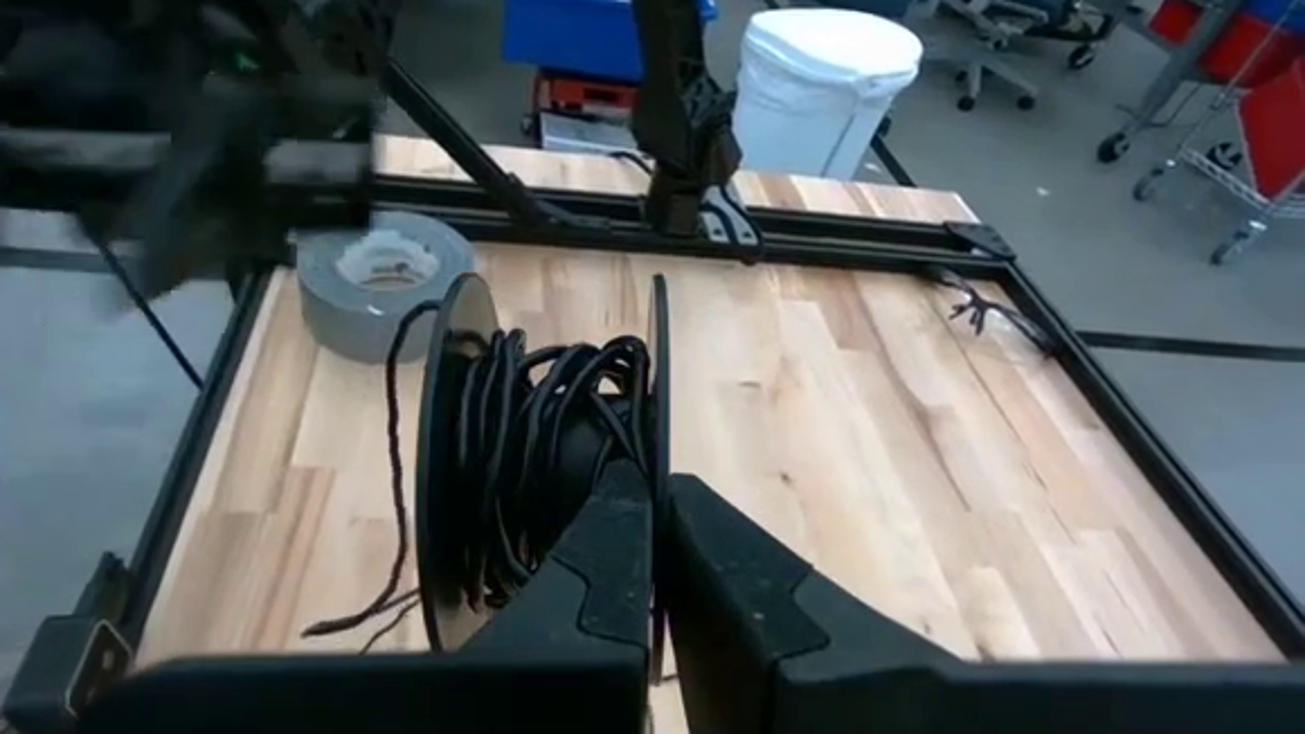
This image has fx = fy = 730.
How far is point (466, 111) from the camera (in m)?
2.442
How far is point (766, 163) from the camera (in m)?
1.884
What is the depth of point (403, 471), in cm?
48.9
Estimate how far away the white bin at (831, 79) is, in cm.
178.5
